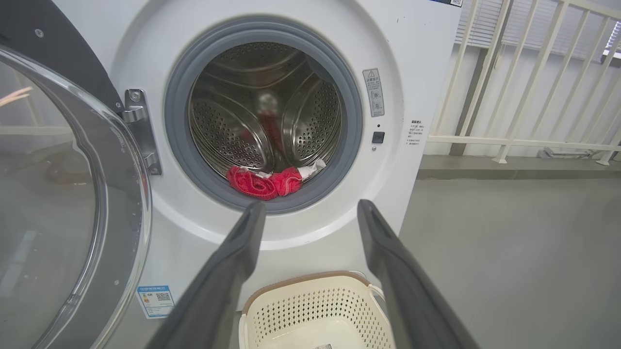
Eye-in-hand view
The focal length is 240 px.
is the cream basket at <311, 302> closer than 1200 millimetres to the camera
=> Yes
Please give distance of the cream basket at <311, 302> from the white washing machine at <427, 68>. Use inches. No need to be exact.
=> 22 inches
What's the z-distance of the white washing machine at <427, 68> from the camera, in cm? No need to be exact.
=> 39 centimetres
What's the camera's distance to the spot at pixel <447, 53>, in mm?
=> 384 millimetres
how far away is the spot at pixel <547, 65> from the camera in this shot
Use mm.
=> 1368 millimetres
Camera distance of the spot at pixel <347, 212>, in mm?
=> 518 millimetres
